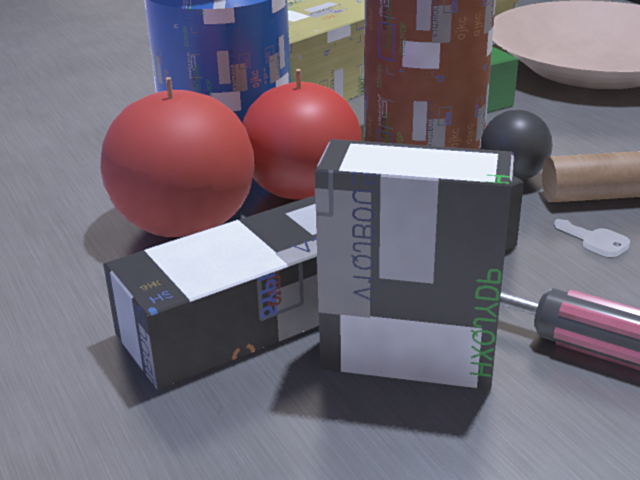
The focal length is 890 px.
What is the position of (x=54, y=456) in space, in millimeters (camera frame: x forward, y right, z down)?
(327, -98, 80)

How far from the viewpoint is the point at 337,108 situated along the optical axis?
465 millimetres

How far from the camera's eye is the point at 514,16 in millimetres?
699

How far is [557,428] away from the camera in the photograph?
33.4cm

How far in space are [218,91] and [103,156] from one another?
9.5 centimetres

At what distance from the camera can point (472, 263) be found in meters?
0.325

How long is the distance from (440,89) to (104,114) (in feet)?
0.783

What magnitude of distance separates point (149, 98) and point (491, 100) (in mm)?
247

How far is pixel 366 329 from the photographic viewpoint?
1.150ft

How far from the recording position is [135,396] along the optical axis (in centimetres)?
35.5

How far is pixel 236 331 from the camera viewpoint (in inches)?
14.43

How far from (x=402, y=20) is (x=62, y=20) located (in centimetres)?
41.9

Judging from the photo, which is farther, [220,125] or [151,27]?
[151,27]

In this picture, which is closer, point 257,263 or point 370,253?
point 370,253

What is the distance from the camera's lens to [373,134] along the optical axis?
1.741ft

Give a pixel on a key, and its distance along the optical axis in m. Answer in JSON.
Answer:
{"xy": [597, 239], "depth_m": 0.444}

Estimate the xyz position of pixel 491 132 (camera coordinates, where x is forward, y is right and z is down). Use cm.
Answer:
(49.0, 9.4, -5.9)

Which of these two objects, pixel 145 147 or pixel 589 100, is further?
pixel 589 100
